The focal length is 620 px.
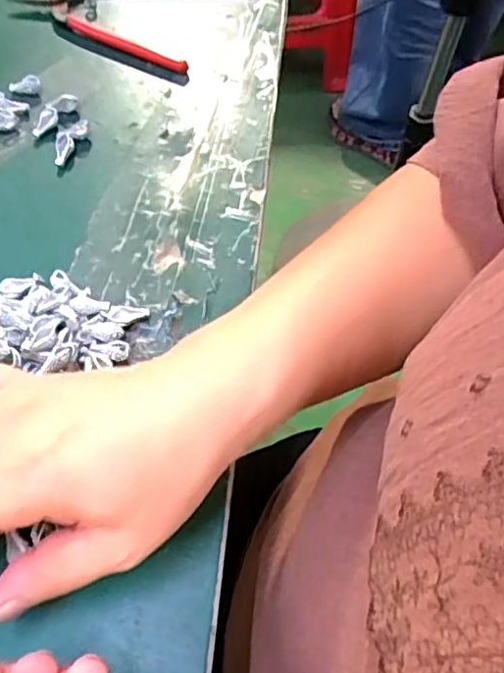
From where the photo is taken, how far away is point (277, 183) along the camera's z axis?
4.305ft

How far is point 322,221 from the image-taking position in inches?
48.48

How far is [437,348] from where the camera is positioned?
0.219m

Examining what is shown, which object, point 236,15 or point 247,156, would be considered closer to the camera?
point 247,156

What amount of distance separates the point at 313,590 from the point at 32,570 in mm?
118

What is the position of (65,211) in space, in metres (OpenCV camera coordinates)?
(-0.106, -0.071, 0.350)

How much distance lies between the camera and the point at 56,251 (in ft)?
1.099

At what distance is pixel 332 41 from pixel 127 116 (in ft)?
3.731

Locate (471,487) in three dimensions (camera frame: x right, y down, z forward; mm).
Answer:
(61, 42, 177)

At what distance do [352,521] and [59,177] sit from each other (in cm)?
25.4

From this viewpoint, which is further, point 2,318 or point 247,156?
point 247,156

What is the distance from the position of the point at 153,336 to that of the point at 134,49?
224 millimetres

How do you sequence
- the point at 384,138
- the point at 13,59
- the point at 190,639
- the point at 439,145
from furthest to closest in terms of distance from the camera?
the point at 384,138 > the point at 13,59 > the point at 439,145 > the point at 190,639

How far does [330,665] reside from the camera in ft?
0.806

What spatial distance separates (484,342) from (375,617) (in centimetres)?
9.7

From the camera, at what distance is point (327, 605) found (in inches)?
10.11

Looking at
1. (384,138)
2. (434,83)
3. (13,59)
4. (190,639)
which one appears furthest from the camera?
(384,138)

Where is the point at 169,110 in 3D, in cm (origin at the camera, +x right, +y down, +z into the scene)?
(-5.3, -14.4, 39.6)

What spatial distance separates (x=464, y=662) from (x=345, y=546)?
0.103 meters

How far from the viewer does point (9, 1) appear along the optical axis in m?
0.445

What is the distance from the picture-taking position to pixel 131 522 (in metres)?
0.211

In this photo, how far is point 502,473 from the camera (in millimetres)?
171

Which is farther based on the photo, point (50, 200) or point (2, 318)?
point (50, 200)
